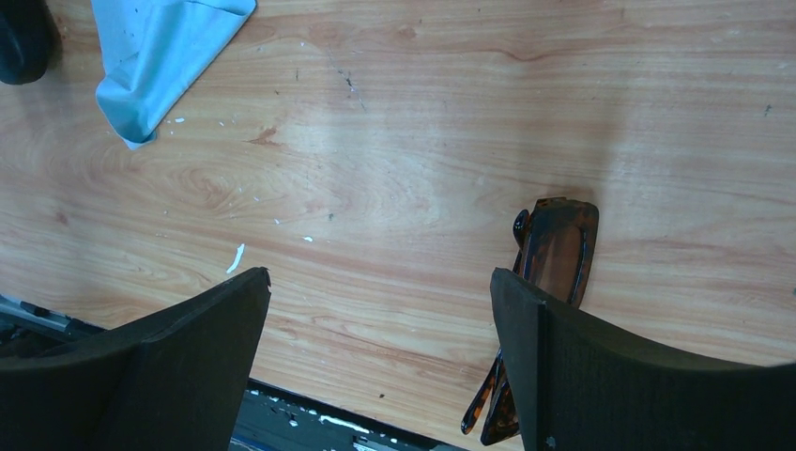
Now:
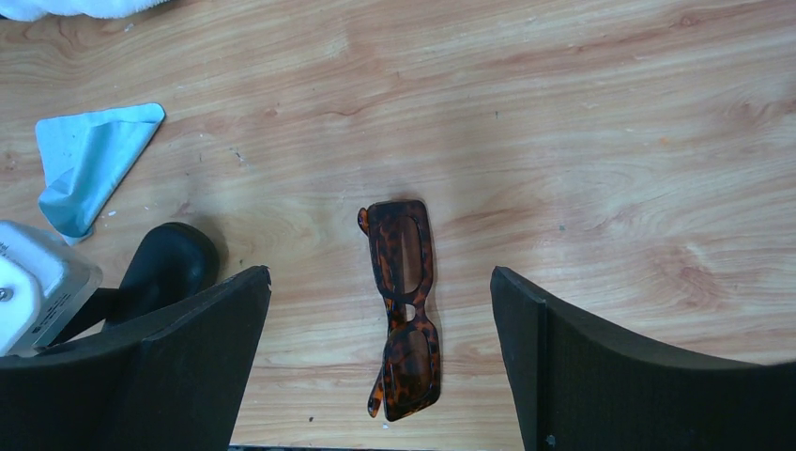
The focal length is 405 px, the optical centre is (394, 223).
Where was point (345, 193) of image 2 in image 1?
[489, 168]
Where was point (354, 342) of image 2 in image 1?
[452, 339]
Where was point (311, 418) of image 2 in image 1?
[382, 395]
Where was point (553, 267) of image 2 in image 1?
[757, 334]
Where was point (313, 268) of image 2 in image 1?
[422, 247]
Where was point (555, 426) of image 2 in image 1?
on the gripper
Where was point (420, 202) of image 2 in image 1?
[595, 208]
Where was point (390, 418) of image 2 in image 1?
[484, 441]
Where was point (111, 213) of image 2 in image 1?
[178, 120]
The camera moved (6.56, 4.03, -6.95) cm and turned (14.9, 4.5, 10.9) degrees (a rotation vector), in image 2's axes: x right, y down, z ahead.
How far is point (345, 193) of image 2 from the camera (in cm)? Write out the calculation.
In image 1: (489, 168)
Lens distortion: small
With the camera's turn undone = (489, 168) rotated by (-14.9, -4.5, -10.9) degrees = (454, 260)
Parallax in x = 454 − 345 = 109 px
Pixels from centre = 454 − 394 = 60 px
Depth = (focal length × move right − pixels from centre × move ahead) ÷ parallax = (405 × 6.56 − 60 × (-6.95)) ÷ 109 = (2656.8 − (-417)) ÷ 109 = 3073.8 ÷ 109 = 28.2 cm
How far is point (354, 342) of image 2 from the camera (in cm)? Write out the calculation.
In image 1: (452, 339)
Lens distortion: small
With the camera's turn undone = (452, 339) rotated by (-14.9, -4.5, -10.9) degrees = (458, 450)
Parallax in y = 450 − 342 = 108 px
Pixels from centre = 450 − 223 = 227 px
Depth = (focal length × move down − pixels from centre × move ahead) ÷ parallax = (405 × 4.03 − 227 × (-6.95)) ÷ 108 = (1632.15 − (-1577.65)) ÷ 108 = 3209.8 ÷ 108 = 29.7 cm
